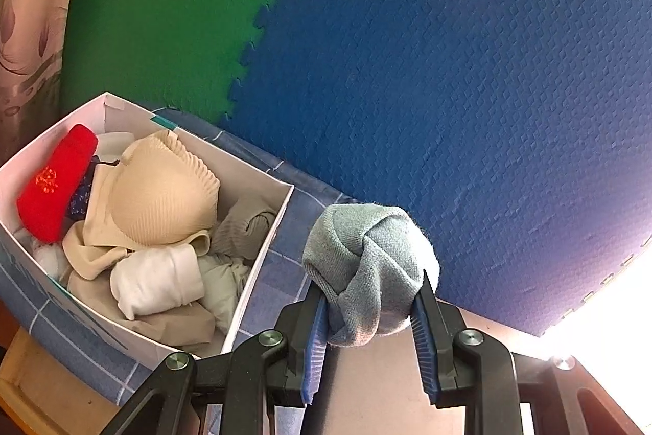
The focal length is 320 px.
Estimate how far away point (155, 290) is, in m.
0.21
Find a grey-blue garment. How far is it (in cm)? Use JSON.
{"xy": [367, 255], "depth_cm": 10.4}
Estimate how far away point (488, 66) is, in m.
0.44
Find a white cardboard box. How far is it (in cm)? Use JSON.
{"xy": [106, 112], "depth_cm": 29.7}
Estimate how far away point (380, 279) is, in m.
0.10
